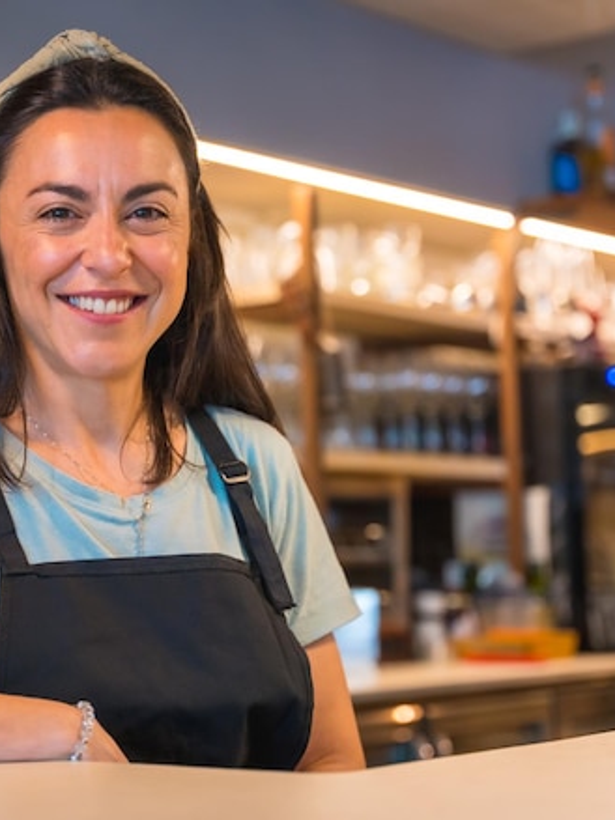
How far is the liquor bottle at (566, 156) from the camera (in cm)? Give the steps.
Opposite edges: (566, 108), (566, 195)
Actual span ≈ 29.9 cm
Span in pixels = 195 - 108 = 87 px
Focal length ≈ 1590 px
Distance = focal length * actual span / span in pixels = 1590 * 29.9 / 87 = 546.4 cm
